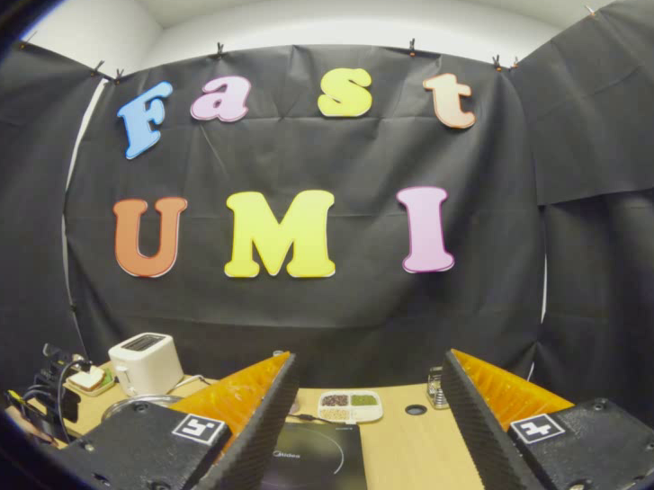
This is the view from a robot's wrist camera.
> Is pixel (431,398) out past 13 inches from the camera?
yes
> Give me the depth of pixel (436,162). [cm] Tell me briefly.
Measured from the camera, pixel (436,162) is 87.0 centimeters away.
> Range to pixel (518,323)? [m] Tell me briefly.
From where the picture was taken, pixel (518,323) is about 0.779 meters away.
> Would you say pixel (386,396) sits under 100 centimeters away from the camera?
yes
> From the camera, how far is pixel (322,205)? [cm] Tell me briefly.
The distance from the camera to pixel (322,205) is 89.7 centimeters.
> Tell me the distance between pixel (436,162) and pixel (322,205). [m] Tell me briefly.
Measured in 3D, the distance from pixel (436,162) to pixel (322,205) is 0.412 meters.
